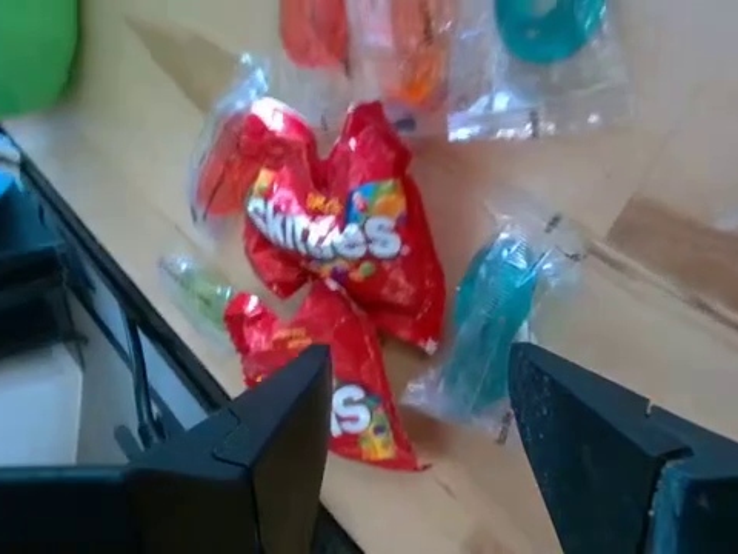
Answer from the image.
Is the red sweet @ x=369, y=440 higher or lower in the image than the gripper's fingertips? Lower
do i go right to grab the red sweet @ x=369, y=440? No
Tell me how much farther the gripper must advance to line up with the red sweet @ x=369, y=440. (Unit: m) 0.026
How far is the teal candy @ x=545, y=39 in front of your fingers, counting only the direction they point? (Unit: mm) 29
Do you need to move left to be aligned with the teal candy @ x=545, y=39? No
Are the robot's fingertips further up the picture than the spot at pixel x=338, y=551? Yes
